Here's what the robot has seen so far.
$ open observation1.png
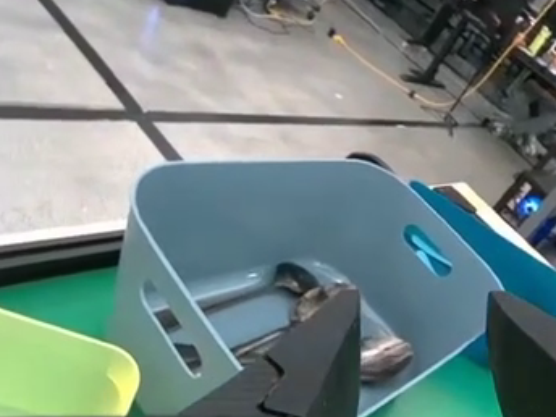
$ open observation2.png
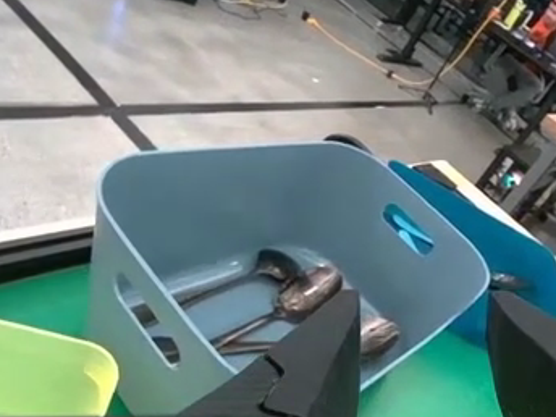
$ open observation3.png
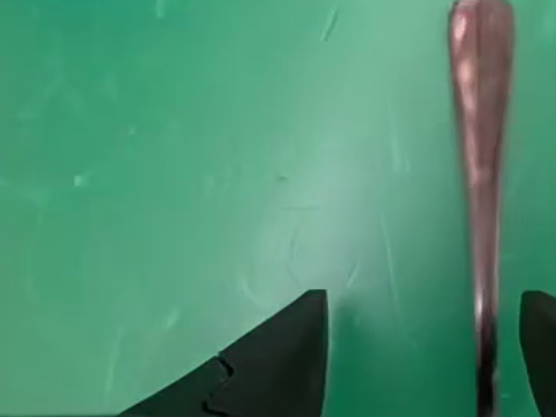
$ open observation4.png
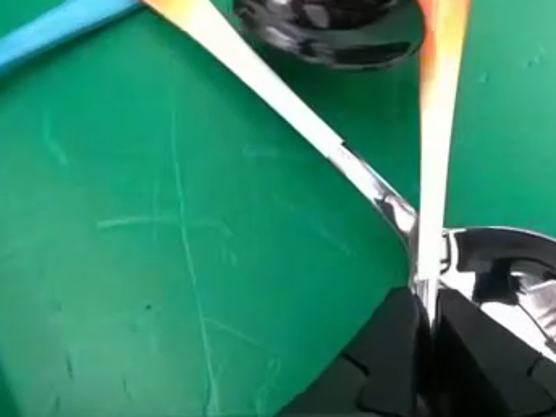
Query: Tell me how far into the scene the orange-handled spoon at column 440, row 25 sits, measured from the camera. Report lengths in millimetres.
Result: 122 mm
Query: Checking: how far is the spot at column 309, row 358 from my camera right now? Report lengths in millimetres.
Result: 97 mm
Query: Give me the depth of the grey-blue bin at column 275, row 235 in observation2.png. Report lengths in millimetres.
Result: 482 mm
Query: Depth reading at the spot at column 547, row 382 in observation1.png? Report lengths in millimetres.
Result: 70 mm
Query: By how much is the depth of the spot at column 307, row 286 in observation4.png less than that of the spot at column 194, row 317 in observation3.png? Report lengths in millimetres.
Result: 29 mm
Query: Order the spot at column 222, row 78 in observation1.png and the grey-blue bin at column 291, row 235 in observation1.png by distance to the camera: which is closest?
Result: the grey-blue bin at column 291, row 235 in observation1.png
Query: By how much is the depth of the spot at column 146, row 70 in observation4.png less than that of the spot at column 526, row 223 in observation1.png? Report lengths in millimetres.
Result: 1778 mm
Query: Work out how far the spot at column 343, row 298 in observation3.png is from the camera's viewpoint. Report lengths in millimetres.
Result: 123 mm
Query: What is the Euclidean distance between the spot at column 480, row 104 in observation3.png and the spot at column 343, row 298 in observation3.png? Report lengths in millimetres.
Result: 58 mm
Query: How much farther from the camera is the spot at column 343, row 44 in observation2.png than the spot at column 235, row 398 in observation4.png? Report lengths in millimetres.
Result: 4091 mm
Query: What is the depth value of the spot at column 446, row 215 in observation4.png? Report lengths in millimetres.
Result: 107 mm
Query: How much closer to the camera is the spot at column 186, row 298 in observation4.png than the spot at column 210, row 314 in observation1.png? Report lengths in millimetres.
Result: 310 mm
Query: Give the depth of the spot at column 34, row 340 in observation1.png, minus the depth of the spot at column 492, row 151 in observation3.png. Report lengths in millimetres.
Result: 155 mm
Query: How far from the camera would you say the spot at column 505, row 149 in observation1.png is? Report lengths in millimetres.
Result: 4222 mm
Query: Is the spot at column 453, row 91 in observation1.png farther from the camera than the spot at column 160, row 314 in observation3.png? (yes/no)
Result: yes
